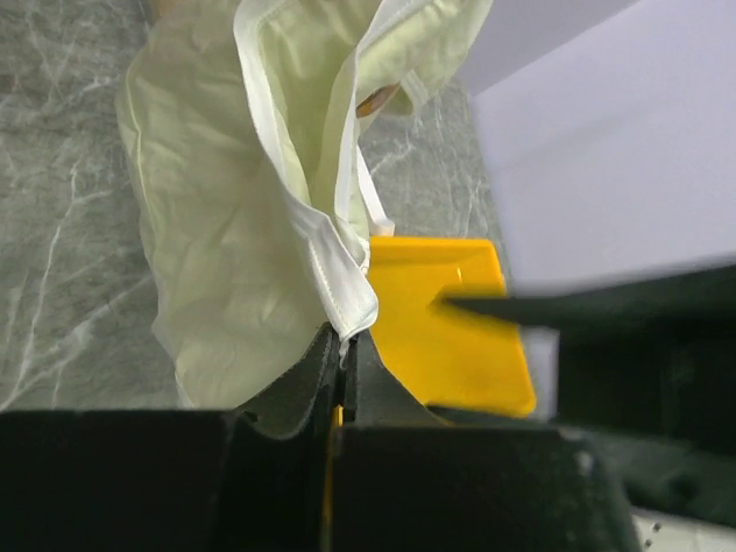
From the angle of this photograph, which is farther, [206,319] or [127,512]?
[206,319]

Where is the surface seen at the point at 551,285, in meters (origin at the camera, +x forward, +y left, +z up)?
(0.850, -0.343, -0.018)

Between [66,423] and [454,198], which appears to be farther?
[454,198]

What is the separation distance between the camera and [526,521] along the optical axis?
1.15 inches

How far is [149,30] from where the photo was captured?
0.401 m

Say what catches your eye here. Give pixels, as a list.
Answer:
- fabric (218, 231)

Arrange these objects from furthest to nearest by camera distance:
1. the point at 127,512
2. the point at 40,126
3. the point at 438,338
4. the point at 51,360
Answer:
the point at 438,338 → the point at 40,126 → the point at 51,360 → the point at 127,512

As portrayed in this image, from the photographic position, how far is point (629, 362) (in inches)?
7.11

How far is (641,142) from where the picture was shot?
75.5cm

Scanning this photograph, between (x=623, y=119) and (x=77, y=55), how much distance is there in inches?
31.12

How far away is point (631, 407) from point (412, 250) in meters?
0.374

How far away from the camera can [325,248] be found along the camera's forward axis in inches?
5.36

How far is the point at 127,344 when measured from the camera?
1.055 ft

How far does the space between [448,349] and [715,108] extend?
0.555 meters

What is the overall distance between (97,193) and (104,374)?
0.132 m

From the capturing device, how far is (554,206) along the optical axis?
84.6cm

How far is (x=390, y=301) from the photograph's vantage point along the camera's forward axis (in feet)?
1.813

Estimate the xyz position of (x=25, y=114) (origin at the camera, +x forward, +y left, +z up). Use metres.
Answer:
(0.311, 0.236, 0.111)
